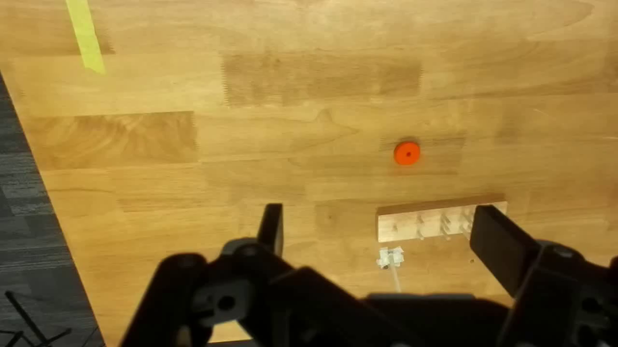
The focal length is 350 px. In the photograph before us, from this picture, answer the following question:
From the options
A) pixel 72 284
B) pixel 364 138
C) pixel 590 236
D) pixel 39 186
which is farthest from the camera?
pixel 72 284

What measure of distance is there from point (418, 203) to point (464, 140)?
0.399 feet

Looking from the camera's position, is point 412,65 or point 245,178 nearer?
point 412,65

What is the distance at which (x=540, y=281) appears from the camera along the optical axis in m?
0.093

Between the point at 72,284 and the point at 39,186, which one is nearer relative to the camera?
the point at 39,186

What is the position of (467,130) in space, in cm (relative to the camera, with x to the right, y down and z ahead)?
(23.5, -6.7, 53.0)

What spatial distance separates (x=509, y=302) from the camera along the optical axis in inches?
27.39

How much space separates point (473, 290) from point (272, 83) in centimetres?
53.6

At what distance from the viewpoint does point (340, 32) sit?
464 millimetres

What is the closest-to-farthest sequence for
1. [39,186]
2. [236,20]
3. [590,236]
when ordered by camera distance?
1. [236,20]
2. [590,236]
3. [39,186]

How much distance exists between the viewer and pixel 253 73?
47.9 centimetres

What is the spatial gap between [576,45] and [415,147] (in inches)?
10.03

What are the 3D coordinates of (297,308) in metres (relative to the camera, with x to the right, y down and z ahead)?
(-0.003, 0.032, 0.086)

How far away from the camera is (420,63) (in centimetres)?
48.7

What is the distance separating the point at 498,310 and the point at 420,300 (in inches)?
0.77

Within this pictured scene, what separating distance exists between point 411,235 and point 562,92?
0.310 m

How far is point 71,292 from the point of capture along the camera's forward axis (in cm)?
182.2

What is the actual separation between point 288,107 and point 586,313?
42.7cm

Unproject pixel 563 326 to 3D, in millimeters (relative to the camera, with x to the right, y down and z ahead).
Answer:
(54, 33, 76)

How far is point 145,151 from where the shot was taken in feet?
1.680

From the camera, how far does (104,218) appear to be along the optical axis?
55.2 centimetres

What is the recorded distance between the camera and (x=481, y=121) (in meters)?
0.527

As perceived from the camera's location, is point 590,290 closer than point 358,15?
Yes
